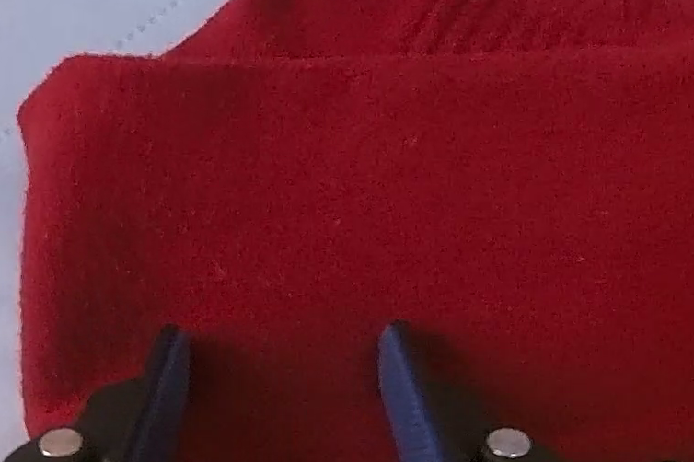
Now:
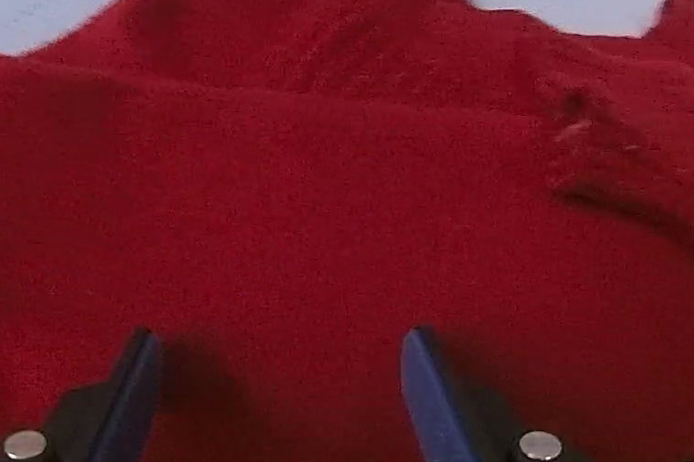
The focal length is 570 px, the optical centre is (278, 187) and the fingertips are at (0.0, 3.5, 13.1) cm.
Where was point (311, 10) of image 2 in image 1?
out of view
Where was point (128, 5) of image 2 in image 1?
out of view
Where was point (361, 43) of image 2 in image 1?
[471, 3]
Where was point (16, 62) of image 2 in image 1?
[148, 61]
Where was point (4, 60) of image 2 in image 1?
[136, 61]
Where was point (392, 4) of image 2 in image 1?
out of view
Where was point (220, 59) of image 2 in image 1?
[340, 35]
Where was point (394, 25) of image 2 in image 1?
out of view
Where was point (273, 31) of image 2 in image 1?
[388, 4]
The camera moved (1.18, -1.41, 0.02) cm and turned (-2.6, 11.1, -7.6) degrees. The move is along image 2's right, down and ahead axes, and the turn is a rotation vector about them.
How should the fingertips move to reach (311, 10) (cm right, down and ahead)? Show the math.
Match in image 1: out of view, so can't triangulate
Depth by eye: about 17.6 cm
Right of the camera: about 1.1 cm
Down from the camera: about -5.7 cm
Offset = (right, down, depth) - fingertips = (1.1, -5.7, 17.6) - (0.0, 3.5, 13.1) = (1.1, -9.2, 4.5) cm
Would the fingertips close on that exact spot? no
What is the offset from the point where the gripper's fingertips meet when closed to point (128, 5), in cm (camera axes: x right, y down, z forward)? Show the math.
Match in image 1: out of view, so can't triangulate
Depth by eye: about 17.1 cm
Right of the camera: about -4.8 cm
Down from the camera: about -5.8 cm
Offset = (right, down, depth) - fingertips = (-4.8, -5.8, 17.1) - (0.0, 3.5, 13.1) = (-4.8, -9.3, 4.0) cm
Would the fingertips close on that exact spot? no
